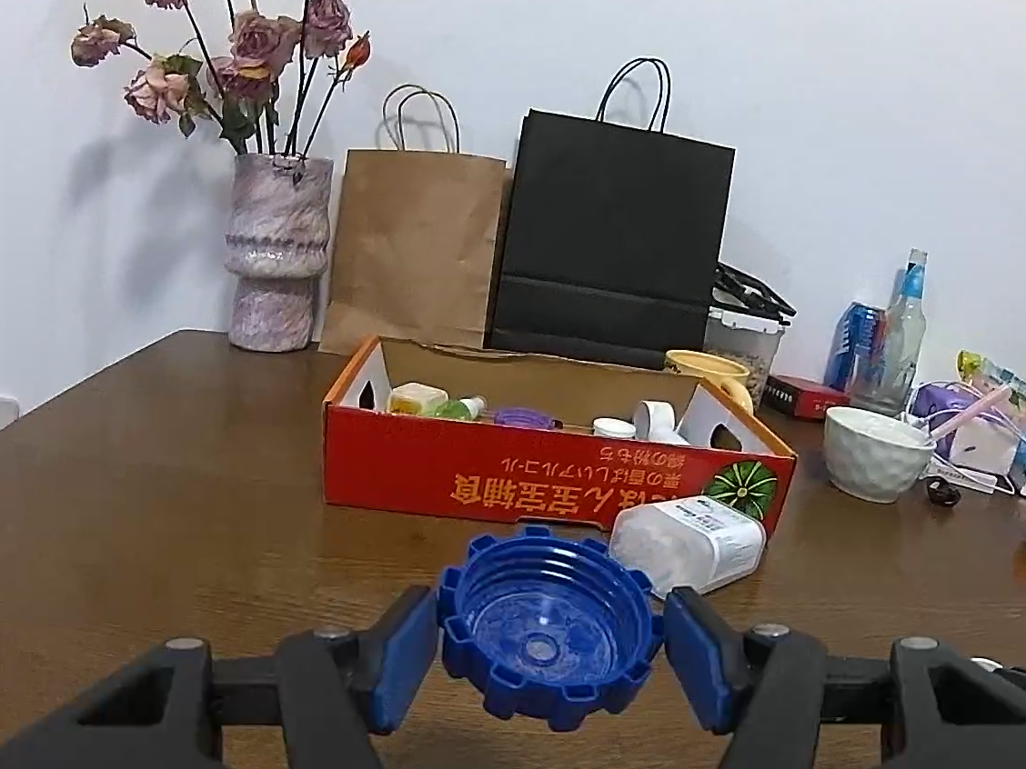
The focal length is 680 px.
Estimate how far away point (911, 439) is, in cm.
64.6
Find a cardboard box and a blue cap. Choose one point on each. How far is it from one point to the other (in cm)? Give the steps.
Cardboard box: at (383, 463), depth ≈ 43.4 cm
Blue cap: at (549, 626), depth ≈ 15.4 cm
Gap in the image plane ≈ 11.3 cm
Depth gap = 43.4 − 15.4 = 28.0 cm
Straight-line distance = √(gap in the image plane² + depth gap²) = √(11.3² + 28.0²) = 30.2 cm
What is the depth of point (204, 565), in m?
0.346
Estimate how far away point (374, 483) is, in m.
0.439
